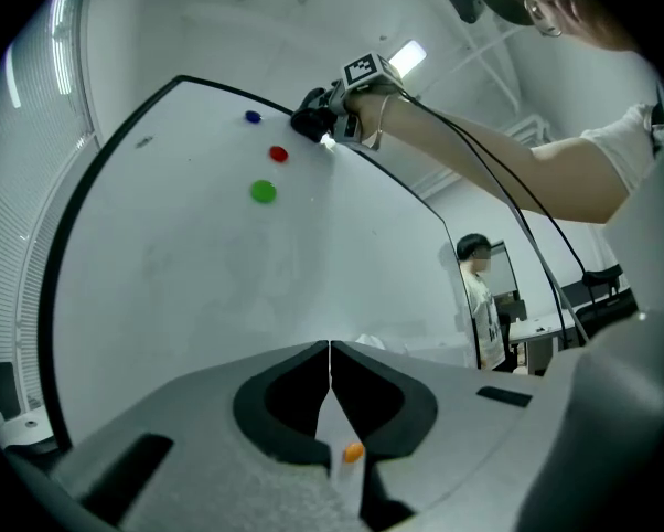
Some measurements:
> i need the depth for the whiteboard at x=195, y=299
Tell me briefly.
From the lens, the whiteboard at x=195, y=299 is about 11.0 centimetres away.
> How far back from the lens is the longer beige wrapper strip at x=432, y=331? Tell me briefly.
I can't find the longer beige wrapper strip in this picture.
